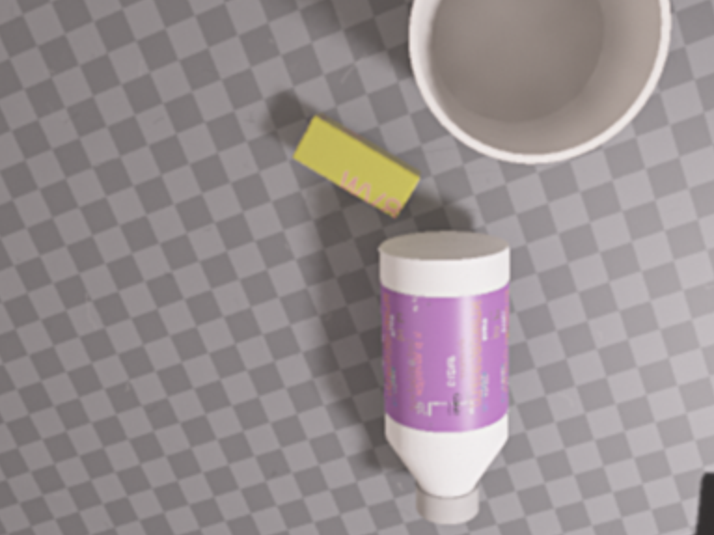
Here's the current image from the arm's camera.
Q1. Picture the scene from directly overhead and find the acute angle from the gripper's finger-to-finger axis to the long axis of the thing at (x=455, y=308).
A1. Around 88°

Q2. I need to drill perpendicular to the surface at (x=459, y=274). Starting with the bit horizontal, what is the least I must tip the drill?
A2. Around 77°

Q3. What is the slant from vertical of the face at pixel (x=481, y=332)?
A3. Around 56°

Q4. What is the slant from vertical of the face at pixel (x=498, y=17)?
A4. Around 90°

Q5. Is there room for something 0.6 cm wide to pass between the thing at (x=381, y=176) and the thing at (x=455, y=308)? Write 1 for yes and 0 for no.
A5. 1

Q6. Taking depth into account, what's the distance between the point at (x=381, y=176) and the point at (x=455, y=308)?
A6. Around 6.9 cm

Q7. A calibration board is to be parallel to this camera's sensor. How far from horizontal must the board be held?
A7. Around 16°

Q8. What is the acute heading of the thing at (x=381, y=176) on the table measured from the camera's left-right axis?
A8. Around 30°

